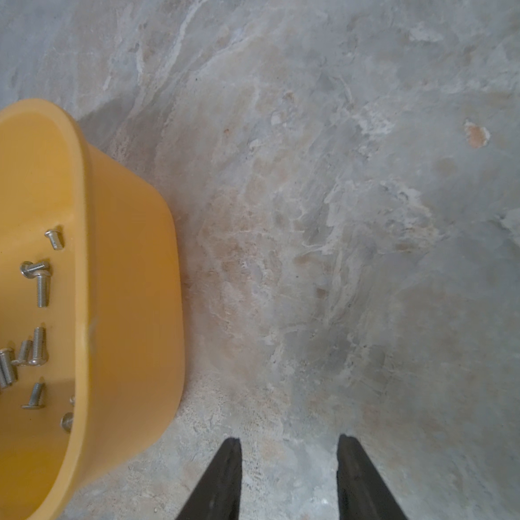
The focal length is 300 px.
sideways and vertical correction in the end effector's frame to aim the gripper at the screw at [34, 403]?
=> 174 millimeters left and 73 millimeters down
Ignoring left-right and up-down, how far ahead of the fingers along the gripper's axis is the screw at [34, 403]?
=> 83 millimeters
